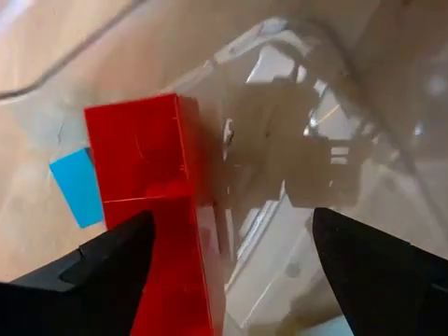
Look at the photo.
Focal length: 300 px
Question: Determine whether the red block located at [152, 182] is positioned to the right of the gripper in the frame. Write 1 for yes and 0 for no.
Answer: 0

